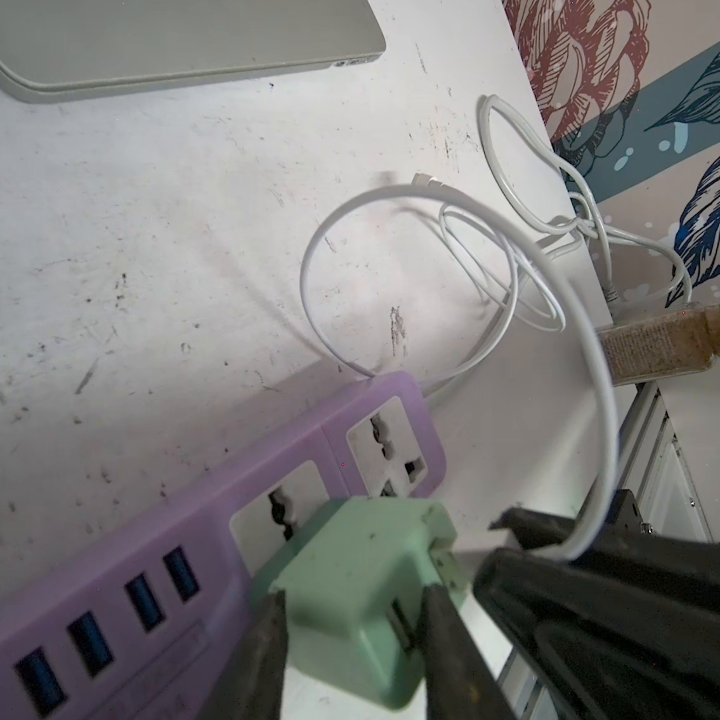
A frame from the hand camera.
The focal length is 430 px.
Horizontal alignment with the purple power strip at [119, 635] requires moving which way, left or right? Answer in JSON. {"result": "left"}
